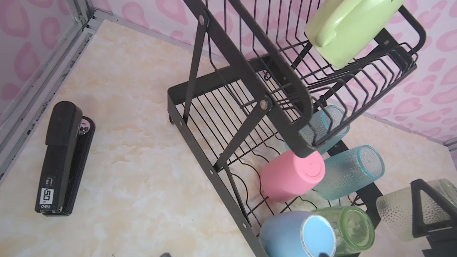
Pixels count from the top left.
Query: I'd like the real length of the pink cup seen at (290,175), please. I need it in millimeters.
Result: Around 120 mm, longest side.
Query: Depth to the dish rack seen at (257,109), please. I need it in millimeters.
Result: About 176 mm from the camera.
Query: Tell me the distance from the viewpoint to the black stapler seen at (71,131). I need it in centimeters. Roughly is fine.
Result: Around 28 cm.
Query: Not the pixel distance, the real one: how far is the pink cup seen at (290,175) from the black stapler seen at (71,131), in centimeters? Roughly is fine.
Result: They're about 32 cm apart.
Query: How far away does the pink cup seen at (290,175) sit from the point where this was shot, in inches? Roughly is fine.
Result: It's about 12 in away.
